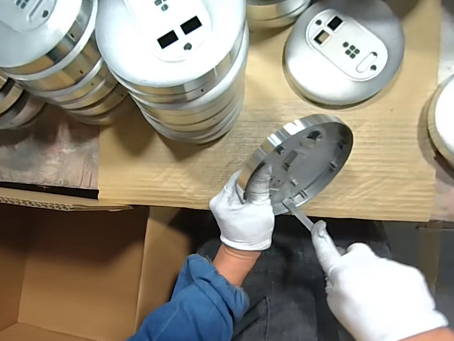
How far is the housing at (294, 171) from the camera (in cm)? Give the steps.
Edge pixels: (273, 210), (352, 132)
True size ~ 13.3 cm
Size in pixels = sqrt((352 - 273)**2 + (210 - 132)**2) = 111 px
Focal length ~ 270 px
Depth = focal length * true size / size in pixels = 270 * 13.3 / 111 = 32.4 cm
